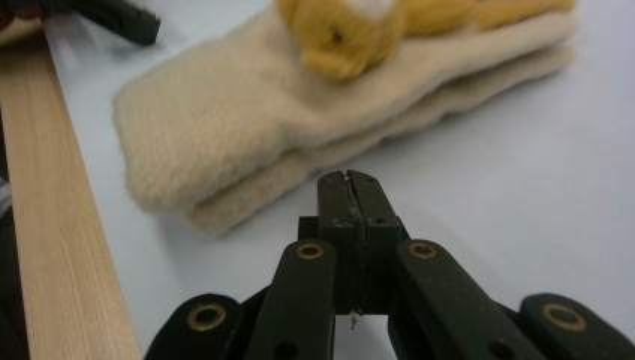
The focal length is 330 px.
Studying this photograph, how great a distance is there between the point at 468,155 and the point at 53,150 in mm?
228

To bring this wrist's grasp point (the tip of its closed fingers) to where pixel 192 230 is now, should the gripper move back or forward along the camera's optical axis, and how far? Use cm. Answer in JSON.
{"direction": "forward", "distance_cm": 2.5}

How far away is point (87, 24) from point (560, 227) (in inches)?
11.84

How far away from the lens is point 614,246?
0.111 meters

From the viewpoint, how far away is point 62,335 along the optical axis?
0.132 metres

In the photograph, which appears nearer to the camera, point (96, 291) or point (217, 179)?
point (217, 179)

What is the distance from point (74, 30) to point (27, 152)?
0.093 meters

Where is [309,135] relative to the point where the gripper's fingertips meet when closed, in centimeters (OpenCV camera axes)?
(-1.2, -2.2, 0.2)

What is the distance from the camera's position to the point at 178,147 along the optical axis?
108 mm

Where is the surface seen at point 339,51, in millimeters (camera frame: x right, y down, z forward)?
(7, -41, 105)

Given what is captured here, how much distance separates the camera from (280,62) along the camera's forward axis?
12.3 cm

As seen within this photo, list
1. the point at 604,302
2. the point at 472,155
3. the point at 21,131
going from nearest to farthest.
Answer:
1. the point at 604,302
2. the point at 472,155
3. the point at 21,131

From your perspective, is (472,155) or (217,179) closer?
(217,179)

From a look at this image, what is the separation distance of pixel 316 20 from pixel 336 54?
0.039 feet

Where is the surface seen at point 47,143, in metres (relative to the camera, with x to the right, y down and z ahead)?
(-0.164, -0.022, 0.197)

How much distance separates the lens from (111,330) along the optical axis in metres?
0.129

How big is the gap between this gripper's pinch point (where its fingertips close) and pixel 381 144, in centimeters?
4.4

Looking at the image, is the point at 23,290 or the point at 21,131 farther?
the point at 21,131

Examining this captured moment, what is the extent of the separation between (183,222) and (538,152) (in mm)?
151

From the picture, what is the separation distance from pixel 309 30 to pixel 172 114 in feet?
0.184

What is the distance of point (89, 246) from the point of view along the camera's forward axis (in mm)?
151

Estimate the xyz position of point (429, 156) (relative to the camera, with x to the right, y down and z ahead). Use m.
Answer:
(0.048, -0.010, 0.139)

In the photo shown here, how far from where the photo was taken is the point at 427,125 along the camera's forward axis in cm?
14.7

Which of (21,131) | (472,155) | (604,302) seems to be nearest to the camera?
(604,302)

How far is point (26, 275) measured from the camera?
0.149m

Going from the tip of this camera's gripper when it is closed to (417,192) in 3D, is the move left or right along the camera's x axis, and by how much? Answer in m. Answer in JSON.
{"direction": "right", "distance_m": 0.031}

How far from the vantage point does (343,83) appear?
11.7cm
